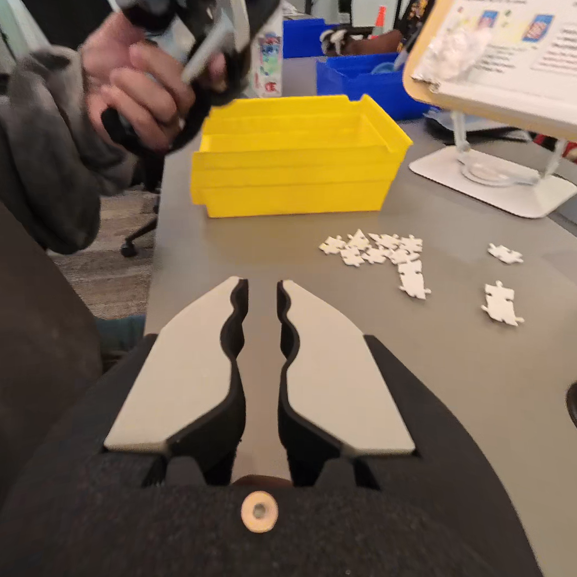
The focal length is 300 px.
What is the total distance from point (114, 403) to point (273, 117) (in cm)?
58.0

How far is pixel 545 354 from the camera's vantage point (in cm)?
30.9

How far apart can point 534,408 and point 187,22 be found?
432 mm

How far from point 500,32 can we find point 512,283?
333 millimetres

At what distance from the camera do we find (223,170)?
39.6cm

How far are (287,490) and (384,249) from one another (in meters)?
0.40

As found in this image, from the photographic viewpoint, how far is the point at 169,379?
0.07 meters

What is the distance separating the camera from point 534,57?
1.371 ft

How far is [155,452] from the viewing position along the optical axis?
0.06m

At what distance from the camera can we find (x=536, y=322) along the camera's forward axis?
0.34 m

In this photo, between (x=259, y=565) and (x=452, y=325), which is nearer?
(x=259, y=565)

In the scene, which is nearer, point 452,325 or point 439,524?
point 439,524

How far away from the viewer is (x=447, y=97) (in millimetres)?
462

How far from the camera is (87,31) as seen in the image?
3.208ft

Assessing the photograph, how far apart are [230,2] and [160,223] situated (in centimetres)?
30.9

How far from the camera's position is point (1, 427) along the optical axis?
7.05 inches

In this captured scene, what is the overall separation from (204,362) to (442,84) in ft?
1.79

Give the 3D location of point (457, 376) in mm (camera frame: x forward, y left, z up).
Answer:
(286, -154, -84)

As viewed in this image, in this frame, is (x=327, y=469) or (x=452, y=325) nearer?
(x=327, y=469)

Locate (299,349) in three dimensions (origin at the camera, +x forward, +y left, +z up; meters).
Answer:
(0.088, -0.002, -0.019)

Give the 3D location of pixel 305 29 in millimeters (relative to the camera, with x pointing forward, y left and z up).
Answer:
(1342, -55, 1081)
